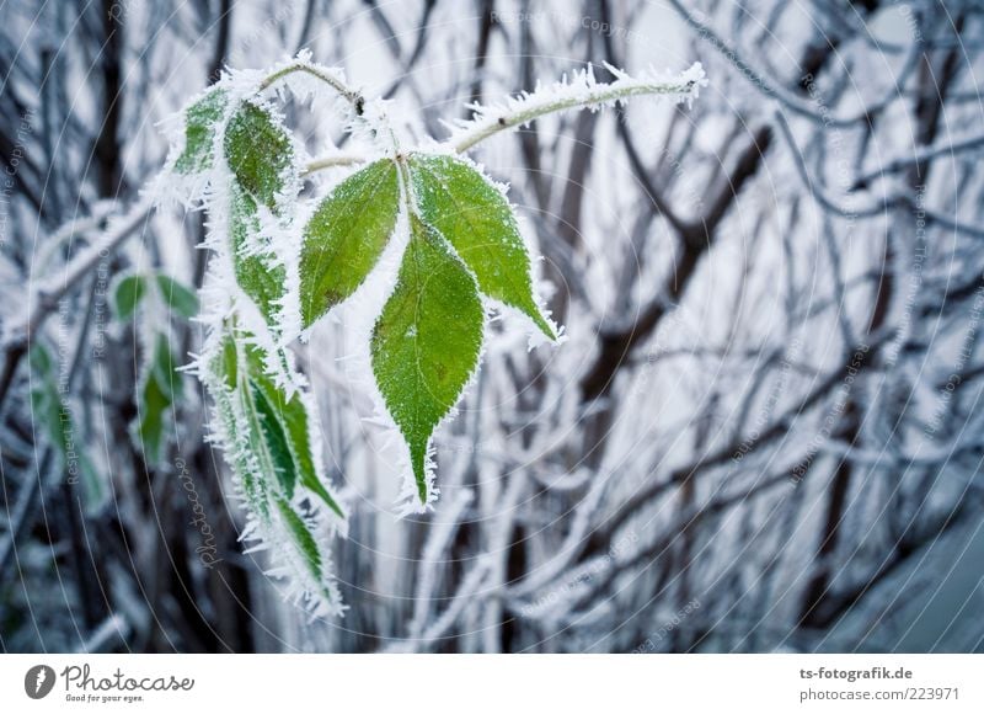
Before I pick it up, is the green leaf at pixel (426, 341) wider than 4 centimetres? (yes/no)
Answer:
no
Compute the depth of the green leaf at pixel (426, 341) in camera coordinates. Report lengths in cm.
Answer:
25.5 centimetres
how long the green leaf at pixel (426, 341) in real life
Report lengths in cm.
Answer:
6.3 centimetres
